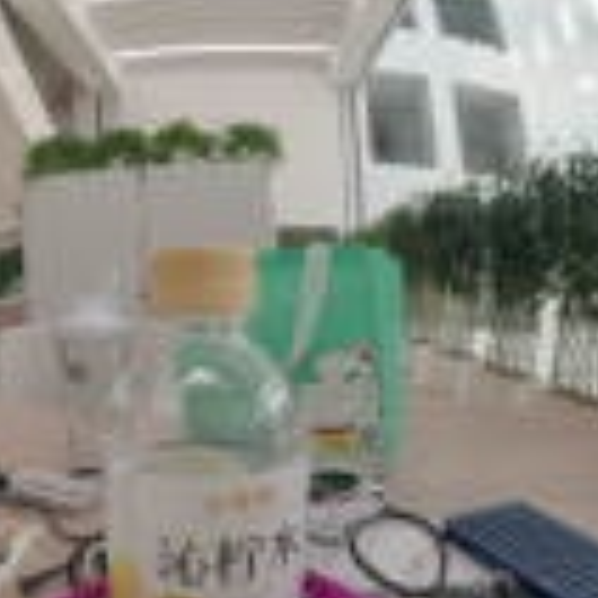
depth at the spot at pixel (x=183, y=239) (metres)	2.9
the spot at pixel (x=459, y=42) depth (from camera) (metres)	6.0
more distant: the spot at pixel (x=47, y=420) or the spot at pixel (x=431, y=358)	spot at pixel (x=431, y=358)
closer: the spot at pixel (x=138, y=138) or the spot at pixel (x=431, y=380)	spot at pixel (x=138, y=138)
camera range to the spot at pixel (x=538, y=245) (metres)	3.0
